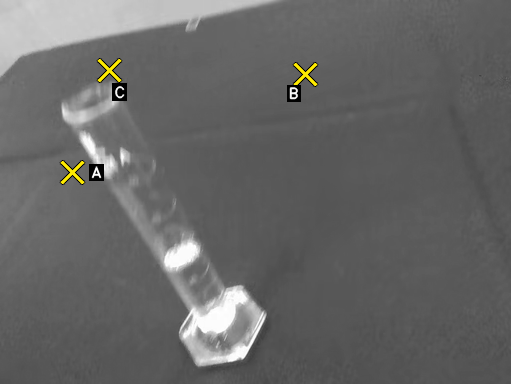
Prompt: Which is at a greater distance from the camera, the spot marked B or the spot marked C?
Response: spot marked C

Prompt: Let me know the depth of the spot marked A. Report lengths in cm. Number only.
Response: 55.5

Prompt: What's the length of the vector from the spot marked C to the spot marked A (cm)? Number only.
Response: 24.9

